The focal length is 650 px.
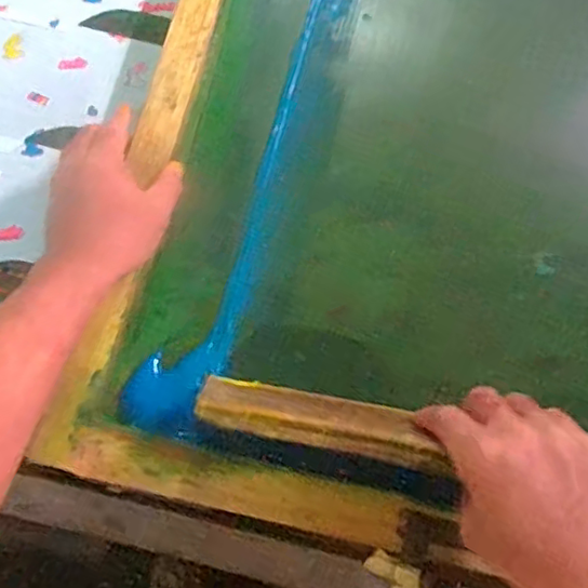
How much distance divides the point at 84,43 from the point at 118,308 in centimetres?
30.9

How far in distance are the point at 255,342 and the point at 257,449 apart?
8.7 cm

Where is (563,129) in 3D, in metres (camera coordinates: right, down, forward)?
(0.279, -0.174, 0.661)

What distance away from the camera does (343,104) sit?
0.644 metres

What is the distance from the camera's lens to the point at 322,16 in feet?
2.192

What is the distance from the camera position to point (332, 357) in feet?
1.865

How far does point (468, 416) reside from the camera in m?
0.467

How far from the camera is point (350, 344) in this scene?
0.571 m

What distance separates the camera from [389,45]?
0.668 metres

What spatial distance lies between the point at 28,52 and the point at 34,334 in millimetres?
351

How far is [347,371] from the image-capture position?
1.865ft

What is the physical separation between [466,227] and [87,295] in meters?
0.349

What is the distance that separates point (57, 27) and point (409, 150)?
0.396 m

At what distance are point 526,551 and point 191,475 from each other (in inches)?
9.64

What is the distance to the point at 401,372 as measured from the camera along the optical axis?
0.574 metres

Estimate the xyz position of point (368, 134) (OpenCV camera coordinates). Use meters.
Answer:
(0.074, -0.163, 0.637)

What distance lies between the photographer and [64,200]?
0.508m

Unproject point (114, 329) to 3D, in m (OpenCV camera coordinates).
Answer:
(-0.147, 0.026, 0.528)
